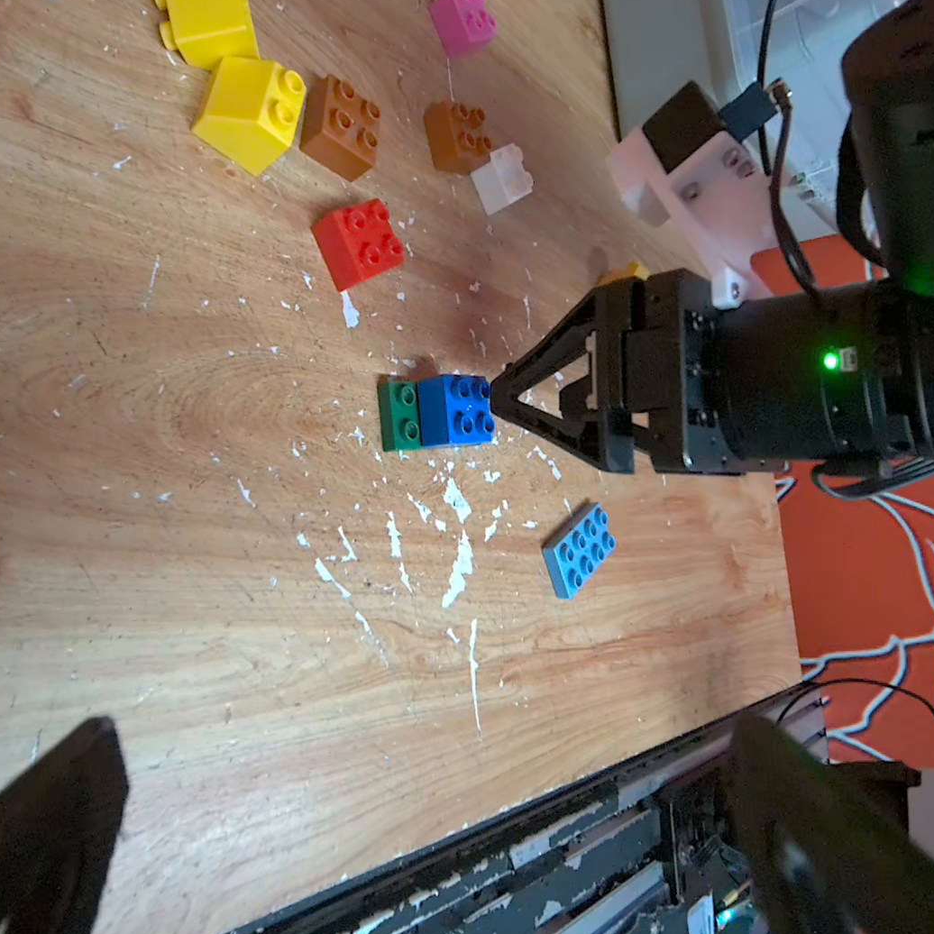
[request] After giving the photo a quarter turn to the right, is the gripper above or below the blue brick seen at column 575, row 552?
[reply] above
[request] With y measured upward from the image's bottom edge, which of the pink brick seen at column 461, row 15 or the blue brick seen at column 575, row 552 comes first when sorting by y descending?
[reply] the pink brick
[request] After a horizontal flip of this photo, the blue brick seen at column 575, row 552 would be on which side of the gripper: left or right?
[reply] left
